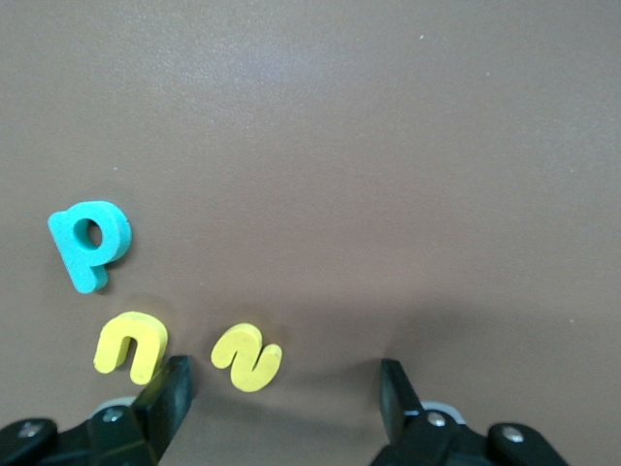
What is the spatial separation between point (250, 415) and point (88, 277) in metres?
0.08

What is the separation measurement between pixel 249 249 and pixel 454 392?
0.10m

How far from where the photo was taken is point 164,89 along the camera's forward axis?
13.8 centimetres

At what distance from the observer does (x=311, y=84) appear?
137 millimetres

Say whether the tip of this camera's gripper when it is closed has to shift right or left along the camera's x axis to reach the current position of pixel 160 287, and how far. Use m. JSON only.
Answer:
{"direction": "left", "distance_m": 0.048}

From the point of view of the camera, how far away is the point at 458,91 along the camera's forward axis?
136mm

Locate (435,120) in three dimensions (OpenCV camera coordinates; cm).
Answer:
(4.5, -4.2, 13.7)

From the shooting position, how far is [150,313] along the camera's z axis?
14.6 cm

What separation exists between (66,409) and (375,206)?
14.8 centimetres

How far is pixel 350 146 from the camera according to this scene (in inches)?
5.46

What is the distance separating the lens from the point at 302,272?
0.14m

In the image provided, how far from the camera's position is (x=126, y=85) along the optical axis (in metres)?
0.14

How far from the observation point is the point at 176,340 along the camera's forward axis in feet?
0.48

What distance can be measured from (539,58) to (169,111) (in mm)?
136

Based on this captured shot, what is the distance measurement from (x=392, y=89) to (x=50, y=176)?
13.3cm

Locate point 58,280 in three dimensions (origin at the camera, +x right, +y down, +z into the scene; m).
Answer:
(-0.099, 0.018, 0.145)

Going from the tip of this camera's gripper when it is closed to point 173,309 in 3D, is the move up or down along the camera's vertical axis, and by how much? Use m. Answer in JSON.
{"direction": "up", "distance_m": 0.031}

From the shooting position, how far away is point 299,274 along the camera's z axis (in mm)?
143

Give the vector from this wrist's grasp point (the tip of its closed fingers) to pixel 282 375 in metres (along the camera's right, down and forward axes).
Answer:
(-0.001, -0.005, -0.017)

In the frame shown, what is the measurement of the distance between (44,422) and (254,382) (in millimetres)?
64

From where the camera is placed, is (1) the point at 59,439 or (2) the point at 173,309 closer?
(1) the point at 59,439

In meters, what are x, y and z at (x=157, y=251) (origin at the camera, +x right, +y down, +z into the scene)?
(-0.060, 0.007, 0.144)

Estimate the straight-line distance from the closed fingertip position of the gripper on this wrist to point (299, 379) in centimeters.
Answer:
1.8
